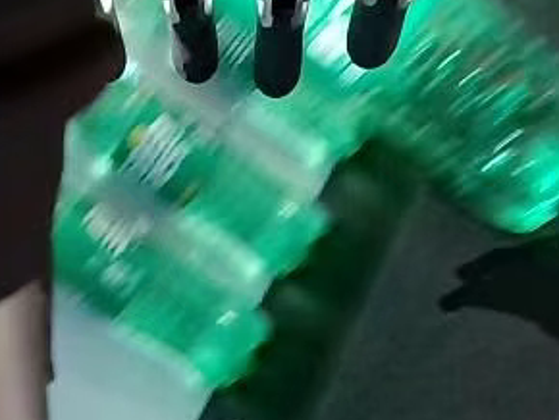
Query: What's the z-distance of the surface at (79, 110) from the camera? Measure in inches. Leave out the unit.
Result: 2.5
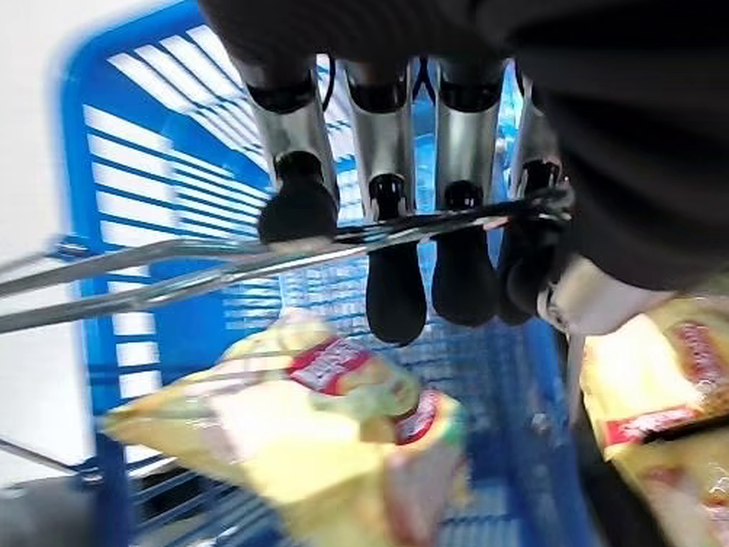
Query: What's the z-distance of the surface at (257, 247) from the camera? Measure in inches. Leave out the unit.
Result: 4.8
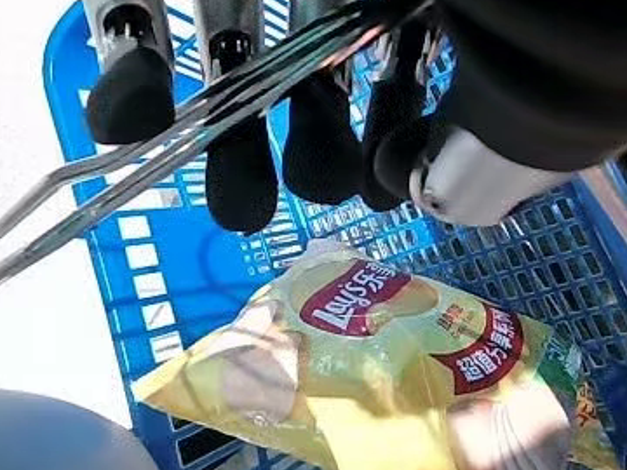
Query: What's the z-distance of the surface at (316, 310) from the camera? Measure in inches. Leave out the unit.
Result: 11.2
